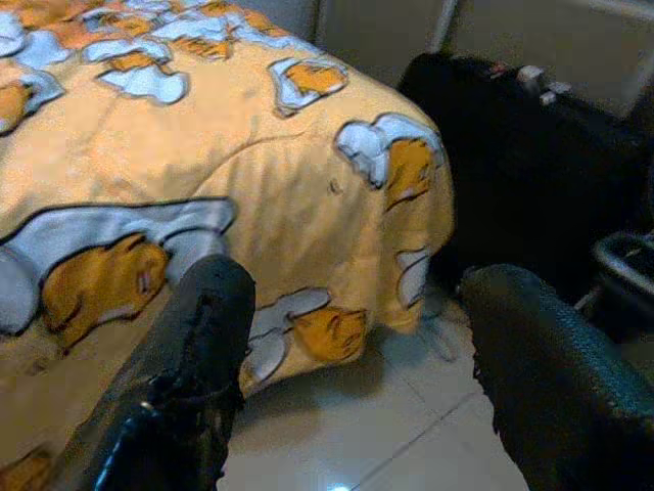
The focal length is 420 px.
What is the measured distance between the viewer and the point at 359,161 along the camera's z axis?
2.077ft

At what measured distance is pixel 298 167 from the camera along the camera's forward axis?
57.4 cm

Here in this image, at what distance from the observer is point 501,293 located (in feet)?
0.28

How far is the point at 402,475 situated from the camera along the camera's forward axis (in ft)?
2.71

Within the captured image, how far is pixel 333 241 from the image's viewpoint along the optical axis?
0.64m

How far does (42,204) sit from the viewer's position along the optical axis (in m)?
0.41

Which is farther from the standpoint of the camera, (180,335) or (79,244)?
(79,244)

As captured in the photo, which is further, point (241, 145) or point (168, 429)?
point (241, 145)

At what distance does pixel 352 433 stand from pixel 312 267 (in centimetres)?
42.8

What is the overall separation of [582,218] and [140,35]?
94.4 centimetres

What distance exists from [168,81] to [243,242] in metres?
0.27

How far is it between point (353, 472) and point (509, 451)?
0.83 meters

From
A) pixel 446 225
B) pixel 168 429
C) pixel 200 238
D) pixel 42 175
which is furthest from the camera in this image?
pixel 446 225

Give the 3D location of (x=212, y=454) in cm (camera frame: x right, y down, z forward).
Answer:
(-1.7, 3.3, 6.4)

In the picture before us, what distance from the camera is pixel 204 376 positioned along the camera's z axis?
0.07 meters

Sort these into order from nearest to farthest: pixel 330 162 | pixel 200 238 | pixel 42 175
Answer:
pixel 42 175, pixel 200 238, pixel 330 162

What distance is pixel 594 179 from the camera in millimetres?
859

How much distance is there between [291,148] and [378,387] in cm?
62.5

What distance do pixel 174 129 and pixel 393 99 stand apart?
16.02 inches

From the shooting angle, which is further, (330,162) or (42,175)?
(330,162)

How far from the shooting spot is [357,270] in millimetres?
690

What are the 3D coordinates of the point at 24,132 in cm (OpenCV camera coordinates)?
(-31.7, -11.5, 43.7)

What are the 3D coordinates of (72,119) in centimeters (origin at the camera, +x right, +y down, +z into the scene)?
(-29.2, -14.2, 47.8)
